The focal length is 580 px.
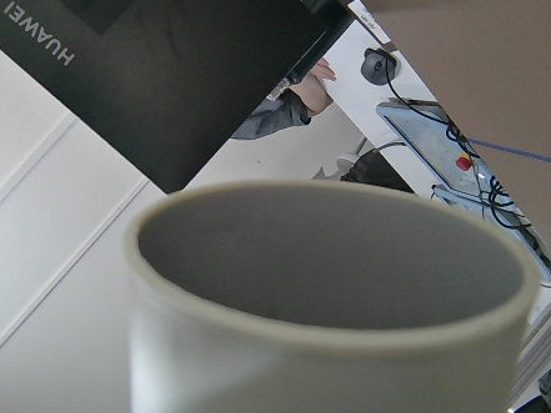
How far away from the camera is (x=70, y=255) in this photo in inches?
101.71

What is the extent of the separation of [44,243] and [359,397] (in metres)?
2.652

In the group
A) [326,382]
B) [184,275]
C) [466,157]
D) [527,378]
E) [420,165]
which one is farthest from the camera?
[420,165]

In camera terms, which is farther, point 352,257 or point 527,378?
point 527,378

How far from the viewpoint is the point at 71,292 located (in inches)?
103.51

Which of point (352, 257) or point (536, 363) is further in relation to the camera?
point (536, 363)

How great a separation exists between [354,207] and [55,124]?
8.151 ft

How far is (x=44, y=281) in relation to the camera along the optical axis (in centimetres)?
256.7

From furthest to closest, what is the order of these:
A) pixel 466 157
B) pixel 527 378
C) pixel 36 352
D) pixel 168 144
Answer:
pixel 36 352
pixel 466 157
pixel 527 378
pixel 168 144

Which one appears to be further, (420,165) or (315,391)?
(420,165)

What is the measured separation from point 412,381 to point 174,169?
0.681 meters

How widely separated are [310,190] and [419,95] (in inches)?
40.12

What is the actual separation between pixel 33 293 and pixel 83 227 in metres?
0.372

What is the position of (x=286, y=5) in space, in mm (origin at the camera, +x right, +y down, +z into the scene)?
(15, -272, 780)

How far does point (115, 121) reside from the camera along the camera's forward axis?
0.738 metres

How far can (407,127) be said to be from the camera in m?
1.220

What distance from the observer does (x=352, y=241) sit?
156 mm

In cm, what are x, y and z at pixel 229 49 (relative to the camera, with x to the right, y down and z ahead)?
(-6.1, -20.9, 76.3)

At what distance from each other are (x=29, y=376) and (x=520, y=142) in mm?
2547

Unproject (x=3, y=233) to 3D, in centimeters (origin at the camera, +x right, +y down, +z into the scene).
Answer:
(-117.7, 11.9, 245.0)

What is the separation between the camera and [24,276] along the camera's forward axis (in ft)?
8.293

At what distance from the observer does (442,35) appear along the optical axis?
0.663 metres

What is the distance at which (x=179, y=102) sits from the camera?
750 mm
